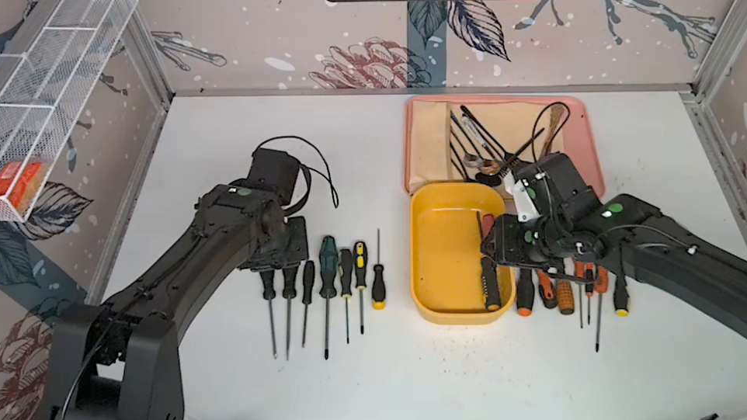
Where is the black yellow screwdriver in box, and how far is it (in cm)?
(346, 289), 93.0 cm
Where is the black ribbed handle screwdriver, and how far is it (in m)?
(307, 298), 0.921 m
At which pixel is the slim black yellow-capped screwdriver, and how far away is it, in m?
(380, 303), 0.907 m
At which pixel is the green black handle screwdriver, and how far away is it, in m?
(328, 293), 0.917 m
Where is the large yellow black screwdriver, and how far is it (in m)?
(362, 279), 0.943 m
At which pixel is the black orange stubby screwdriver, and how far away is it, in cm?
(526, 293), 90.9 cm
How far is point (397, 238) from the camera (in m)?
1.00
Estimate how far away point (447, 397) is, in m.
0.85
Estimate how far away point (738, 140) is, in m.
1.17
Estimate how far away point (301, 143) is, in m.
0.77
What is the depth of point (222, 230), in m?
0.58
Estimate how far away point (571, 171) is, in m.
0.67
